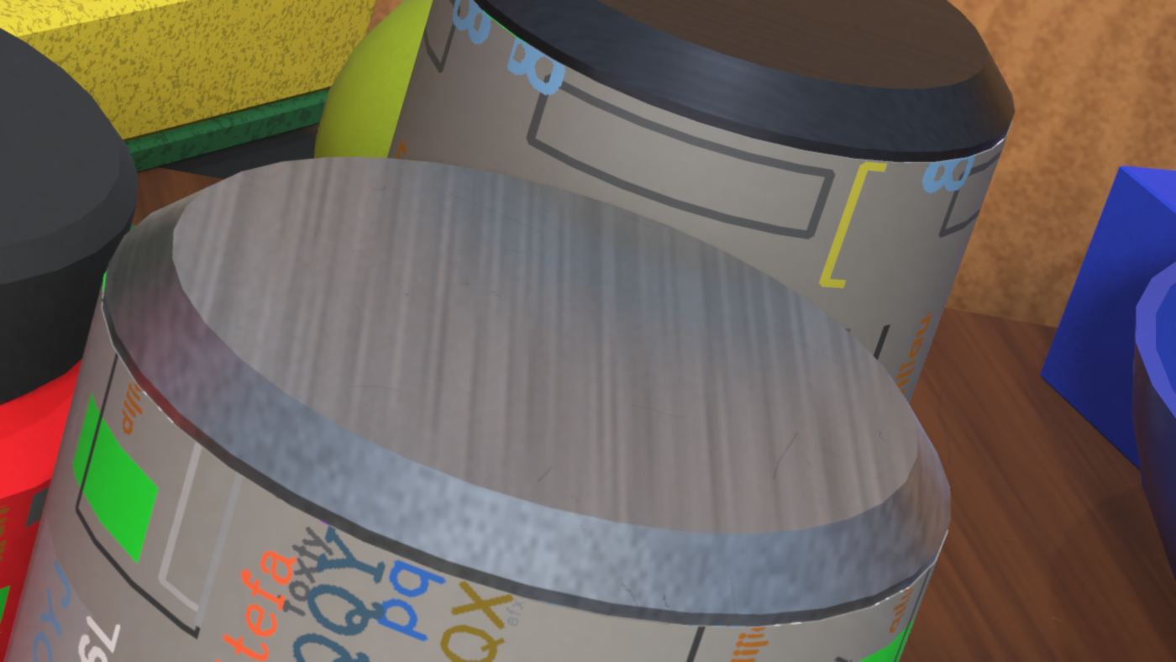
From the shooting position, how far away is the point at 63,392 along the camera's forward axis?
0.29m

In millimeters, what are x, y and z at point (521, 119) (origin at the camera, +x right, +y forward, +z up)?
(-6, 303, 18)

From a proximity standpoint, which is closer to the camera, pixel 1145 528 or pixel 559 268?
pixel 559 268

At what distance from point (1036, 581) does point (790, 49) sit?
25.2 centimetres

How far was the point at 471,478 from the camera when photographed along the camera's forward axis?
24.1cm

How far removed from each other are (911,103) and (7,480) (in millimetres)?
83

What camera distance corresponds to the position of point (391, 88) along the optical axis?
1.718 feet

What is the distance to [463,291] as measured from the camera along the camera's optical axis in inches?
10.58

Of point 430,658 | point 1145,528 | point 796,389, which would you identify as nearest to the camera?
point 430,658

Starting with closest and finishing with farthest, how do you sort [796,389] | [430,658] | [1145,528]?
[430,658] → [796,389] → [1145,528]

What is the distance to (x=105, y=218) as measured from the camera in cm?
28.2

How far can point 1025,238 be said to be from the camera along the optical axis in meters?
0.98

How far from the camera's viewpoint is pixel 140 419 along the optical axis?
0.820ft

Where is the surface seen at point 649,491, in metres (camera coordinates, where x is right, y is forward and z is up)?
(0.004, 0.247, -0.011)

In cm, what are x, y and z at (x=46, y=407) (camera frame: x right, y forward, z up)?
(-4.3, 28.5, -0.6)

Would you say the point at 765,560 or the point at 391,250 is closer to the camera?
the point at 765,560

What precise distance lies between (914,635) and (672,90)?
0.23 m

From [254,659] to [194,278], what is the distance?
1.16 inches

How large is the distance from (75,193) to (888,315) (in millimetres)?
73

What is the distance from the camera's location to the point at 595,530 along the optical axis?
0.24 m

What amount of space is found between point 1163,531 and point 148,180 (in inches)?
7.19

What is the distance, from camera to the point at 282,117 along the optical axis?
2.009 feet

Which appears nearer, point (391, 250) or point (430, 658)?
point (430, 658)
